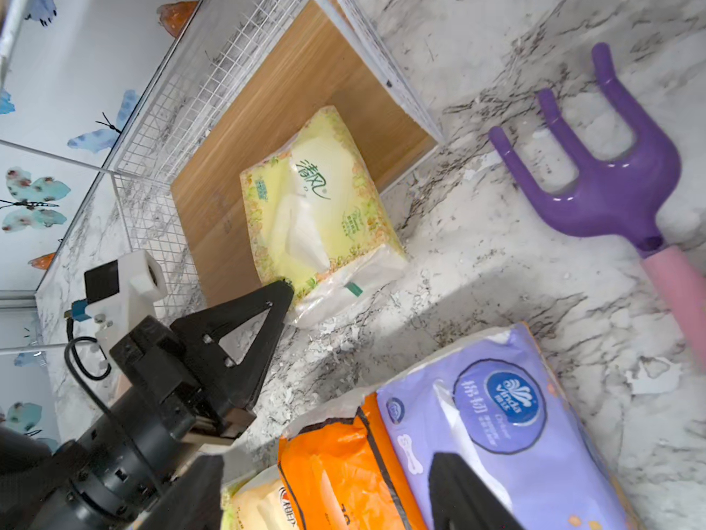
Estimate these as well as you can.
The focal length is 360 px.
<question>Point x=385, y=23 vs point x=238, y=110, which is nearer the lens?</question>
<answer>Point x=385, y=23, it seems.</answer>
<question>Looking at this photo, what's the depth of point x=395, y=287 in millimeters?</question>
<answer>Point x=395, y=287 sits about 299 mm away.</answer>
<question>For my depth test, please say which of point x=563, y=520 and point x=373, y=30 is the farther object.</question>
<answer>That would be point x=373, y=30.</answer>
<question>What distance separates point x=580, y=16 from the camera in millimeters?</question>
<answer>It's 247 mm away.</answer>
